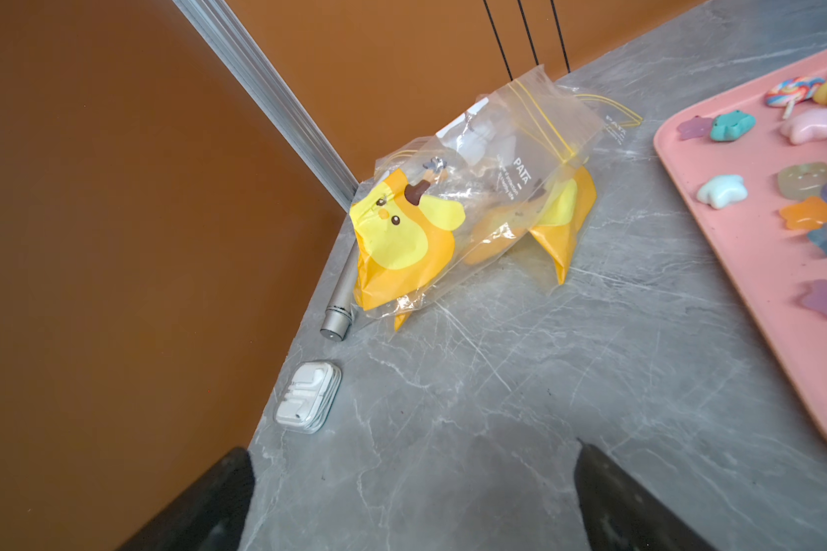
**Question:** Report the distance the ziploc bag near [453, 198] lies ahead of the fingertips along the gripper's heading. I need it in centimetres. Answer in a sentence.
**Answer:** The axial distance from the jaws to the ziploc bag near [453, 198] is 20.7 cm.

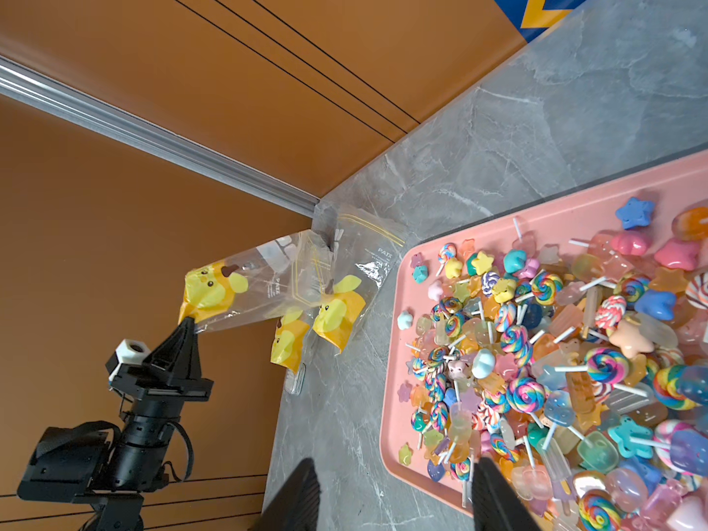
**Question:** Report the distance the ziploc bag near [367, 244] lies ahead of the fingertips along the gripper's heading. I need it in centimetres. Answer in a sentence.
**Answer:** The axial distance from the jaws to the ziploc bag near [367, 244] is 43.3 cm.

